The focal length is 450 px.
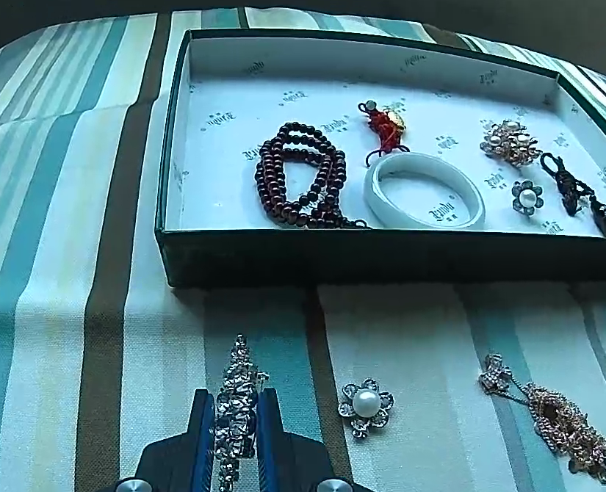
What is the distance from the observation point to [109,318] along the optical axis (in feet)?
0.580

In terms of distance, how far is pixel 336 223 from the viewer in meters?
0.222

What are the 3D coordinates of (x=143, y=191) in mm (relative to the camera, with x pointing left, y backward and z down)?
(86, -234, -31)

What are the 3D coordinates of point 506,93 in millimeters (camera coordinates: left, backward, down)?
(-191, -372, -143)

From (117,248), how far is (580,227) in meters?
0.283

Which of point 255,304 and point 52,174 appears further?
point 52,174

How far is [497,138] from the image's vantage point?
29.6 centimetres

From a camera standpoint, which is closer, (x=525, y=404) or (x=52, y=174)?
(x=525, y=404)

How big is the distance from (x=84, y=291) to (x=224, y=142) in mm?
129

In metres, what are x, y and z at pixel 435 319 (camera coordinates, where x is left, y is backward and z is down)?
(-0.061, -0.199, 0.032)

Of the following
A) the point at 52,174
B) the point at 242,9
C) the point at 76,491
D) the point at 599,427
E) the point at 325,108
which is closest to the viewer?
the point at 76,491

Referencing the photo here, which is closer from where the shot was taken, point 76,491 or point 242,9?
point 76,491

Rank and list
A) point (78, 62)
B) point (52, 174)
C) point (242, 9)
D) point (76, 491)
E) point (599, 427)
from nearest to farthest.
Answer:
point (76, 491) → point (599, 427) → point (52, 174) → point (78, 62) → point (242, 9)

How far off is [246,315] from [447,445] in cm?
10.0

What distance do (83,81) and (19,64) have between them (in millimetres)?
114

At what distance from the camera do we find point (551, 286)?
8.81 inches

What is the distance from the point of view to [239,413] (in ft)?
0.374

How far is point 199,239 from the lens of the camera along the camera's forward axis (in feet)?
0.557

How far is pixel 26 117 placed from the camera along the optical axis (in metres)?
0.306

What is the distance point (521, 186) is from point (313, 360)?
0.174m

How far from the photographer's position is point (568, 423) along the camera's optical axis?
166 millimetres

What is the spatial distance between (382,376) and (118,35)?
439mm

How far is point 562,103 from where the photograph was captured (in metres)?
0.362
